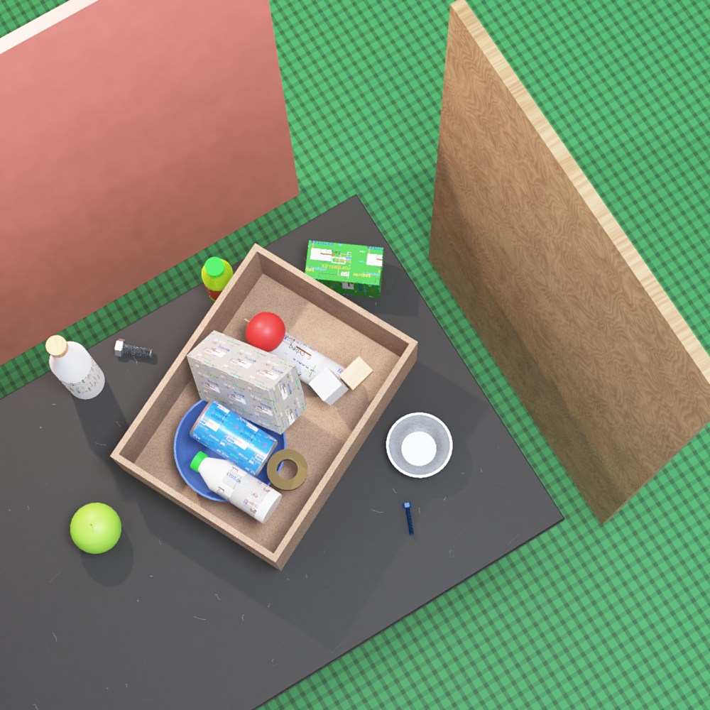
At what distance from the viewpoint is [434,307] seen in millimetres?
3143

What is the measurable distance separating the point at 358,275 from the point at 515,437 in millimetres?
794

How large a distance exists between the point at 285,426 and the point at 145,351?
0.998 feet

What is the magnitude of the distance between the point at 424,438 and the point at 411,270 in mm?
813

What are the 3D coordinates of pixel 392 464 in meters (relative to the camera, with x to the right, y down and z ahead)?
(0.059, 0.174, 2.405)

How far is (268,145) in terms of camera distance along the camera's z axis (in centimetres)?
288.1

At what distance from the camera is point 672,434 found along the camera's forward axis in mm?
2212

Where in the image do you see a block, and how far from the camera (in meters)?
(356,373), 2.364 meters

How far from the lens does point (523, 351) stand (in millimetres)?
2818

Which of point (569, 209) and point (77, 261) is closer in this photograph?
point (569, 209)

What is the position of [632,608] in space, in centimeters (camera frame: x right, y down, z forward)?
(54.6, 50.0, 298.3)

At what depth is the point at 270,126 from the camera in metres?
2.807

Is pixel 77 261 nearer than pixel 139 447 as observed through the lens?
No

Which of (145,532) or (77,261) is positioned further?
(77,261)

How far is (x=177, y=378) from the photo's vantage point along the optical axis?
7.752ft

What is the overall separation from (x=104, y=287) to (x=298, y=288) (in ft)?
2.484

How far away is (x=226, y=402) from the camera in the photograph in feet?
7.620

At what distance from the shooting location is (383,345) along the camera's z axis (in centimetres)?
244.0
